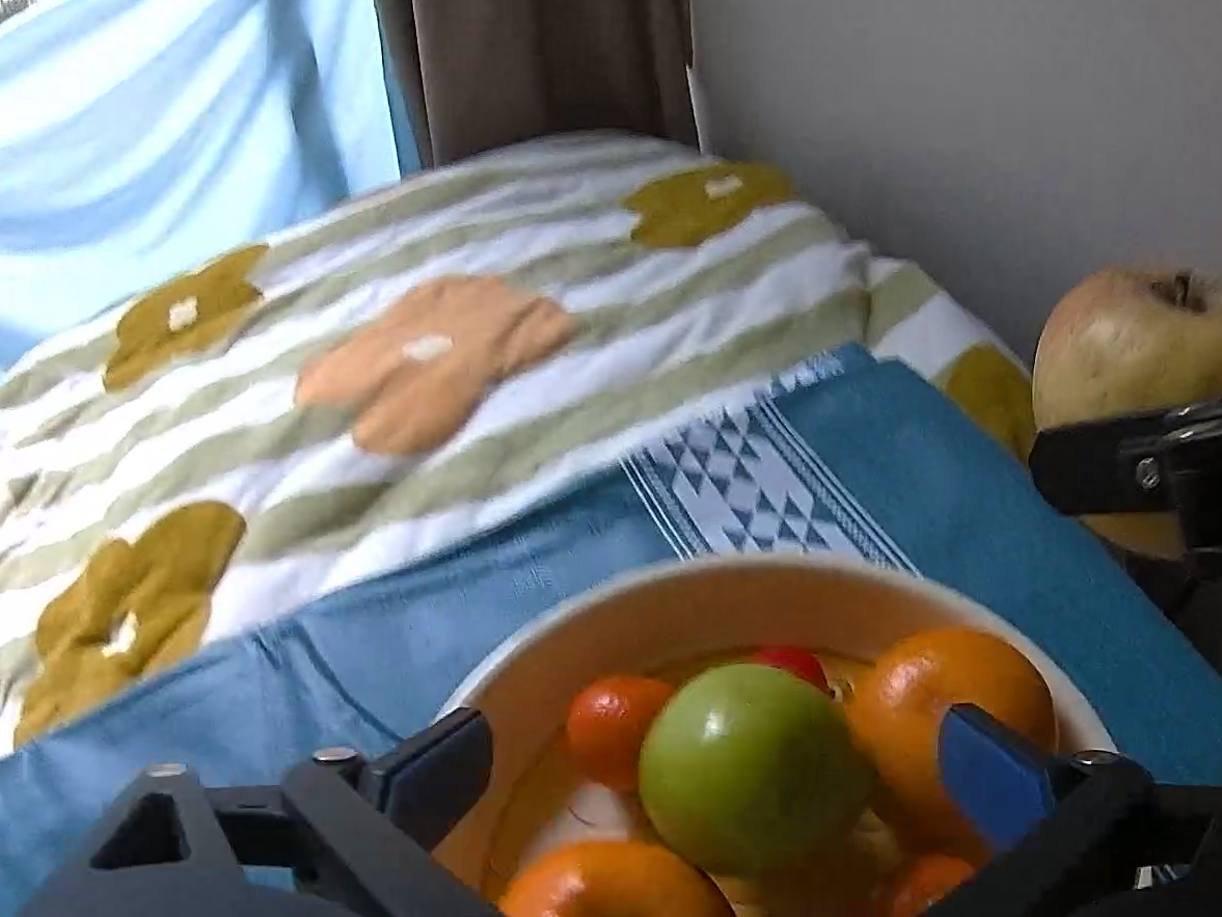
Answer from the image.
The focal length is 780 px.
> narrower than 0.11 metres, the green fruit at pixel (754,771)?
1: Yes
2: No
1
> Estimate how far from the lens the bowl at pixel (624,596) is.
1: 0.241 metres
2: 0.445 metres
1
> Estimate how far from the lens the blue cloth at pixel (313,683) is.
1: 0.025 metres
2: 0.260 metres
3: 0.119 metres
4: 0.055 metres
2
